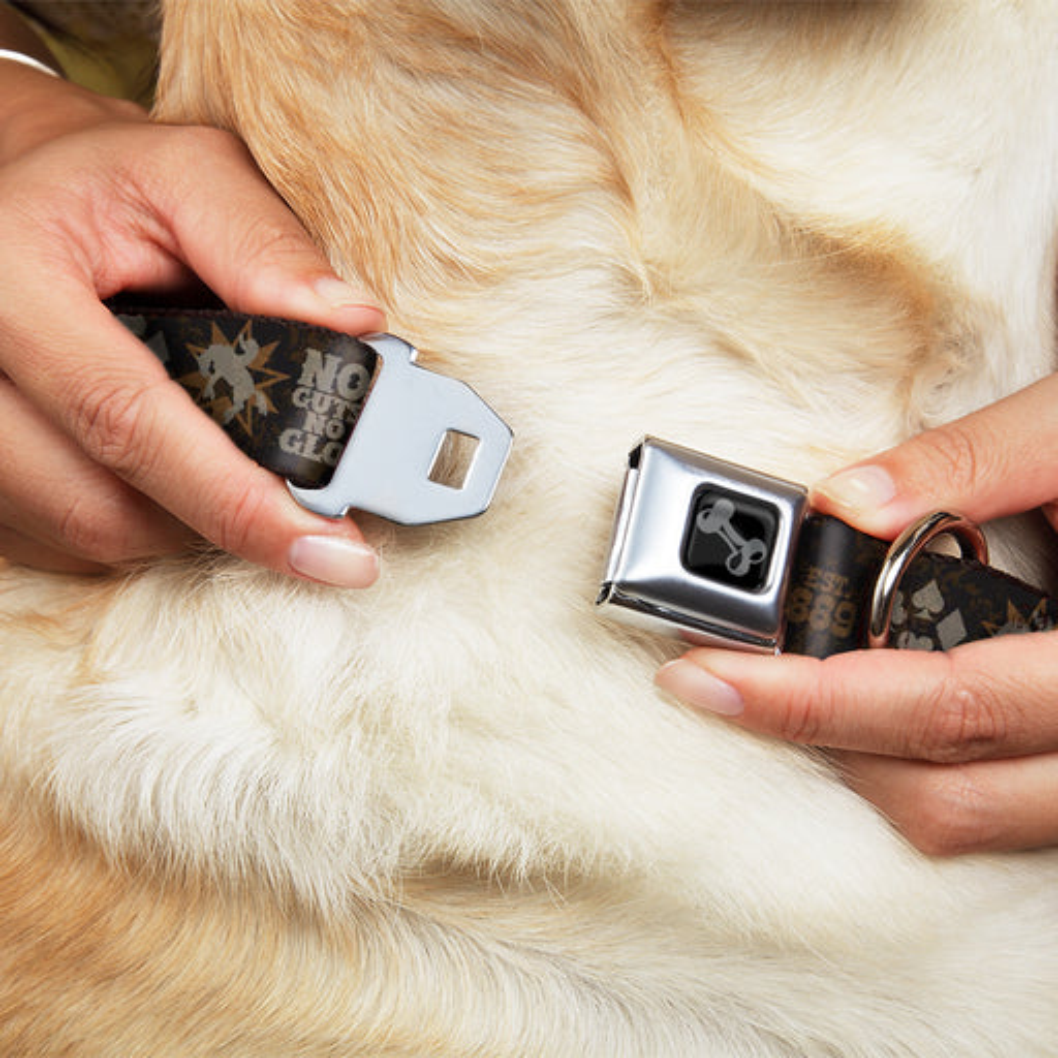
Depth estimate for the chrome buckle seen at [412, 447], please.
Answer:
9.4 inches
Give an estimate of the distance between the chrome buckle seen at [412, 447] and the silver d-ring seen at [908, 556].
Answer:
3.2 inches
Give the depth of the point at [468, 69] relative to the camera.
Answer:
9.9 inches
how about the silver d-ring, is it farther than 20 inches from the camera
(Y/N)
Answer:
N
How far does the camera sit from the point at [372, 443]?
Answer:
9.4 inches
How far do you reckon the point at [468, 69] is from the point at [846, 230]?
Answer:
2.7 inches
How far does the point at [1021, 397] lie from the point of view of this shot?
Answer:
10.3 inches
In the actual world, the point at [372, 443] is how far from the point at [1021, 397]?
Answer:
4.5 inches
